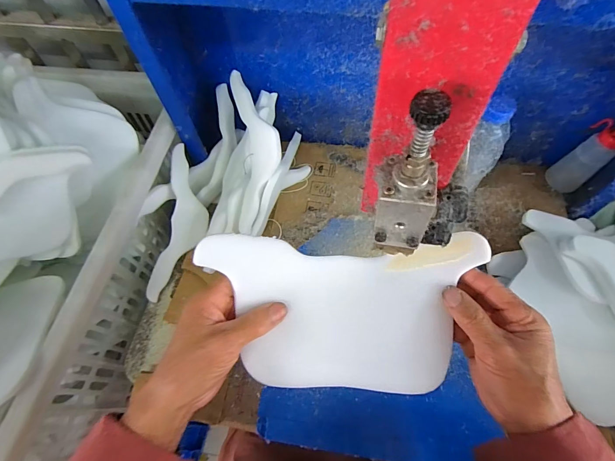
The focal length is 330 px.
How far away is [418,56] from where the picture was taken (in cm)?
16.0

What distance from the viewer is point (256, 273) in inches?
11.83

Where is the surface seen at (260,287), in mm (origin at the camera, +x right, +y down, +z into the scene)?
(-43, 52, 305)

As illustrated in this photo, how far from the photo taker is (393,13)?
14.7 centimetres

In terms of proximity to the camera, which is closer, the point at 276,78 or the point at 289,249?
the point at 289,249

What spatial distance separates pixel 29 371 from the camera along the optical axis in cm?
35.9

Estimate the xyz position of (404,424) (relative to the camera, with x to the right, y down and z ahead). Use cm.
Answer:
(12.2, 24.4, 42.0)

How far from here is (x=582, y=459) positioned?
23.3cm

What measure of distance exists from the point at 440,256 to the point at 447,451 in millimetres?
264

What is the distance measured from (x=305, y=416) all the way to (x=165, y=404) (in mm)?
227

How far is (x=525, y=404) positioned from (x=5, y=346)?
0.525 meters

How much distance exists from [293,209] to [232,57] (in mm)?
262

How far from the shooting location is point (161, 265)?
1.741 ft

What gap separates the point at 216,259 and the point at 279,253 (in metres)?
0.056

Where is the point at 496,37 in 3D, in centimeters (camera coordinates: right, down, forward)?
(8.3, -8.5, 14.6)

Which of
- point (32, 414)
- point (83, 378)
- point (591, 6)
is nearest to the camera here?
point (591, 6)

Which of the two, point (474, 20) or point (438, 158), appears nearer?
point (474, 20)

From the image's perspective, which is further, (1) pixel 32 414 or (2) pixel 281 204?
(2) pixel 281 204

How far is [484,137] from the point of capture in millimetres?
455

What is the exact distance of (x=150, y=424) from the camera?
0.255m

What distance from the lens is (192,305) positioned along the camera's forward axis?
283 mm

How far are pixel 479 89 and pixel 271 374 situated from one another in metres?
0.271

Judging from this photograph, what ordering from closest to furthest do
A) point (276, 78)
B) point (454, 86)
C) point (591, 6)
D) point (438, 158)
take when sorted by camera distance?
point (454, 86) < point (438, 158) < point (591, 6) < point (276, 78)
